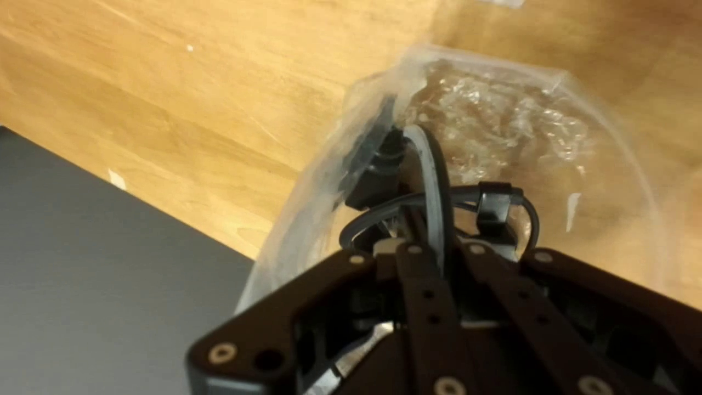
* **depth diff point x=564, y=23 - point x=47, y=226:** -48.8 cm
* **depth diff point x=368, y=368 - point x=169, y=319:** -55.4 cm
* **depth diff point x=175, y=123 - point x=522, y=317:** 26.0 cm
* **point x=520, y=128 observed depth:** 21.4 cm
